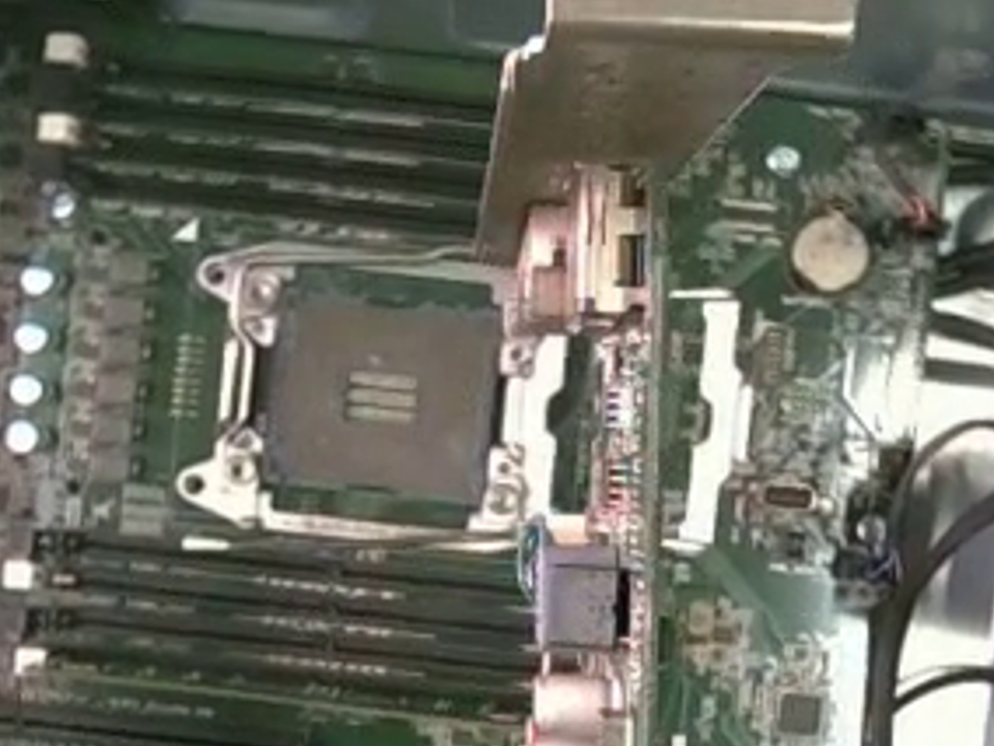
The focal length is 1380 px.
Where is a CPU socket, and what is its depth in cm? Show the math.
Position in the image: (386, 411)
Endpoints: (223, 382), (547, 411)
Span in the image = √((547 − 223)² + (411 − 382)²) = 325 px
True span ≈ 8.6 cm
Distance = focal length × true span / span in the image = 1380 × 8.6 / 325 = 36.5 cm
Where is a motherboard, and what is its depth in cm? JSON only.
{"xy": [197, 474], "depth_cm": 36.8}
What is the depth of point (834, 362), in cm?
36.8
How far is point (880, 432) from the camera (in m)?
0.369
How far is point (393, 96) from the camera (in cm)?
36.2
